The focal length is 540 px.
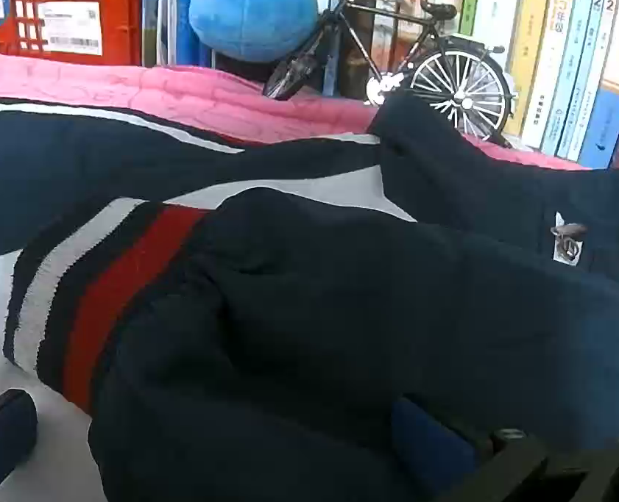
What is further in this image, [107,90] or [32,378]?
[107,90]

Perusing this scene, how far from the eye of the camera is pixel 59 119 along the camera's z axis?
10.83 inches

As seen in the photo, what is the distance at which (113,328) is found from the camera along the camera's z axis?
0.134 meters

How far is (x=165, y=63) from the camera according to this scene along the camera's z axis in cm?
38.2

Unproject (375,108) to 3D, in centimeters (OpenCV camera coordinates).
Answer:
(4.2, -8.7, 33.3)

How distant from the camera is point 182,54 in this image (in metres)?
0.379

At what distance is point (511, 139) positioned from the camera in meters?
0.357

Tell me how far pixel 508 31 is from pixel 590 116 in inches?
3.01

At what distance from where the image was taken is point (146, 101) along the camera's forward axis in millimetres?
322

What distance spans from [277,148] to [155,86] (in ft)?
0.438

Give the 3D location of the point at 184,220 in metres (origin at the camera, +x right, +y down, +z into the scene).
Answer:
(-0.036, -0.009, 0.161)

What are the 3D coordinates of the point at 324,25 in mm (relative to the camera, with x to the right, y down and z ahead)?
(13, -141, 330)

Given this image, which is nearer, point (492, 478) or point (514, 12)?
point (492, 478)

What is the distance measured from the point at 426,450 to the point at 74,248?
10.8cm

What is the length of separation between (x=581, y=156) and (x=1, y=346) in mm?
354

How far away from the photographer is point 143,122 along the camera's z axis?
0.925 ft

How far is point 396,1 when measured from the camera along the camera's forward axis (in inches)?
13.16

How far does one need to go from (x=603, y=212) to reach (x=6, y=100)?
357 millimetres

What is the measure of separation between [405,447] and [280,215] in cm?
7.3

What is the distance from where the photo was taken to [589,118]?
33.0cm

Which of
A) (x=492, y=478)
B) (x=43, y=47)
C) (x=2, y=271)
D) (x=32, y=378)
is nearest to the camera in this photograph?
(x=492, y=478)

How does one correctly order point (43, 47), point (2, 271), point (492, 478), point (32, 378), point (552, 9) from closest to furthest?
point (492, 478) → point (32, 378) → point (2, 271) → point (552, 9) → point (43, 47)
